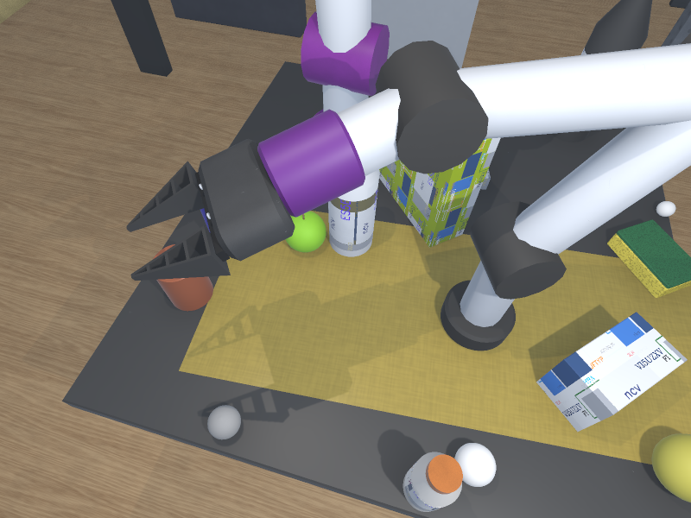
**camera to the spot at [332, 465] distance pls
I need it in centimeters. Answer in JSON.**
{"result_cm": 46.6}

**What is the true 3D distance from the ball at [666, 208] to the spot at [414, 215] in centimeters? Answer in JSON.**
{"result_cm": 40.2}

**If I drew a straight line from the box at [610, 372] to the sponge at [653, 257], how long would it be in centimeters? Answer in JSON.**
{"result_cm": 24.3}

